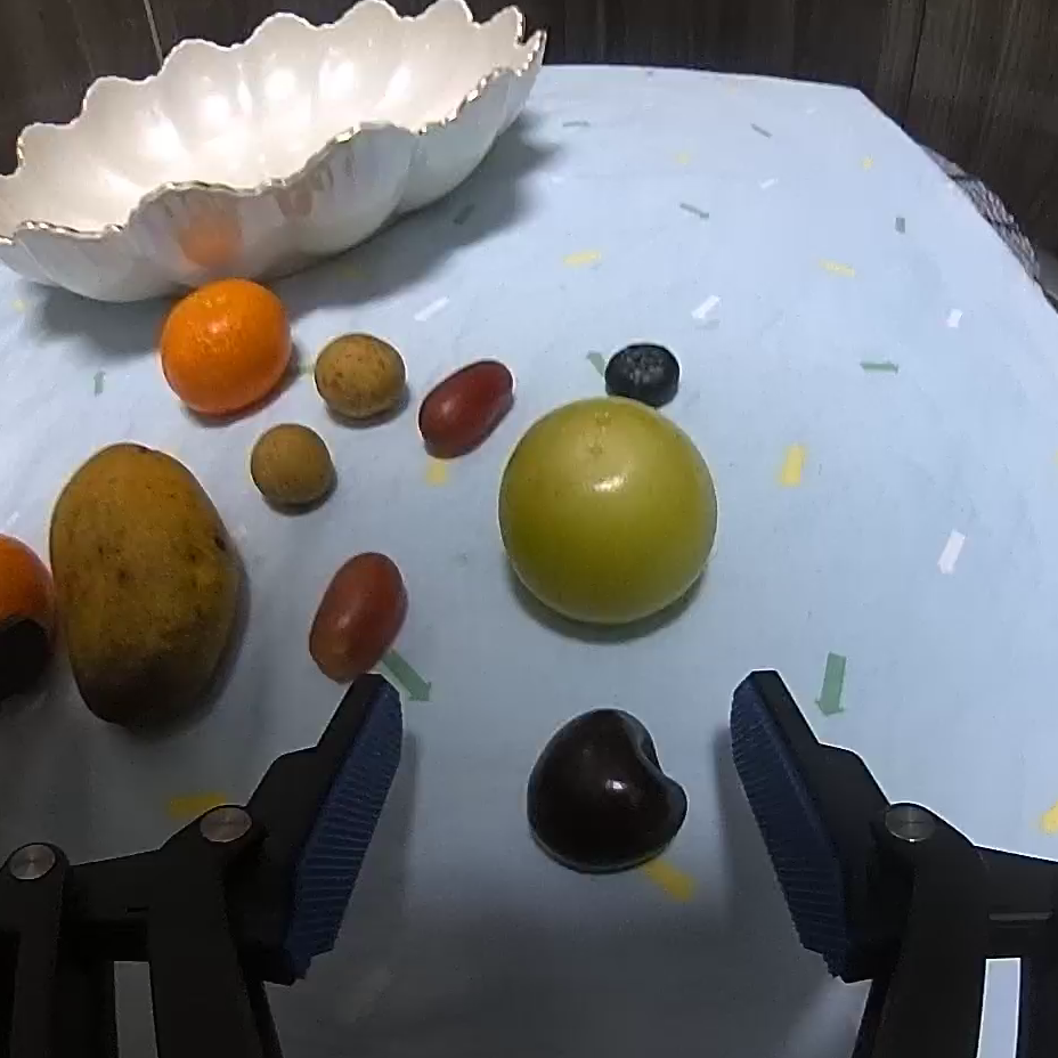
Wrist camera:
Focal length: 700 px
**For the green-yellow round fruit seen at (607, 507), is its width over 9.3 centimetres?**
No

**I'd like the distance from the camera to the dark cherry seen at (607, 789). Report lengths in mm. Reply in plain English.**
The distance between the lens and the dark cherry seen at (607, 789) is 113 millimetres.

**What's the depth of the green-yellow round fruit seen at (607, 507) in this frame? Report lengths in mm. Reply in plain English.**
In camera coordinates, the green-yellow round fruit seen at (607, 507) has a depth of 133 millimetres.

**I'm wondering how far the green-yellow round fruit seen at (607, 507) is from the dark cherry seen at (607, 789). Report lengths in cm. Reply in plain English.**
The actual distance between the dark cherry seen at (607, 789) and the green-yellow round fruit seen at (607, 507) is close to 5.2 centimetres.

